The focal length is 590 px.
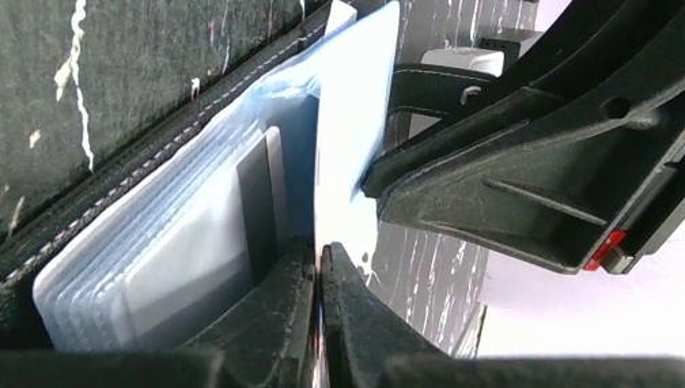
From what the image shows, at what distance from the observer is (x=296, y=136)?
143mm

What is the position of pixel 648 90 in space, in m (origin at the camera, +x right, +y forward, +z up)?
(0.095, 0.183, 0.032)

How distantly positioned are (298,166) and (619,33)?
133 mm

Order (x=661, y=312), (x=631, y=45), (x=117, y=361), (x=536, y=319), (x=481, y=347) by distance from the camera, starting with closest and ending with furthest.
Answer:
(x=117, y=361), (x=631, y=45), (x=661, y=312), (x=536, y=319), (x=481, y=347)

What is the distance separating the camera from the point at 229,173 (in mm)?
116

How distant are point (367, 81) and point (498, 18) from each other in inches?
11.47

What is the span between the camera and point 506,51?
1.281 ft

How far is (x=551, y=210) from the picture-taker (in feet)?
0.704

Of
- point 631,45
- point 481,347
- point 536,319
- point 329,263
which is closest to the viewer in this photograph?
point 329,263

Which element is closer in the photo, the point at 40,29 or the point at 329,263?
the point at 40,29

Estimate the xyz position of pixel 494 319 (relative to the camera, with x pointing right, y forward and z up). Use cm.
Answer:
(20.9, 82.1, -17.2)

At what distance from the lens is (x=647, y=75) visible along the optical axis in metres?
0.186

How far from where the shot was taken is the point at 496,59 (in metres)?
0.312

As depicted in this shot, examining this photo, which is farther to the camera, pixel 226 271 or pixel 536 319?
pixel 536 319

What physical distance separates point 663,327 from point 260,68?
74.5 centimetres

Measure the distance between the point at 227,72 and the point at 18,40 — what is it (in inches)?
2.08

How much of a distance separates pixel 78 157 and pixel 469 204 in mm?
141

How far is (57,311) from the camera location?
0.283 ft

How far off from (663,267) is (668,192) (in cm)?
56.9

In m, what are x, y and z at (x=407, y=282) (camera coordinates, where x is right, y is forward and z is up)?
(0.037, 0.345, -0.051)

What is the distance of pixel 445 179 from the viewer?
0.640ft

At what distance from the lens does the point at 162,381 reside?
33mm

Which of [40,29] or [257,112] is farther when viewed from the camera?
[257,112]
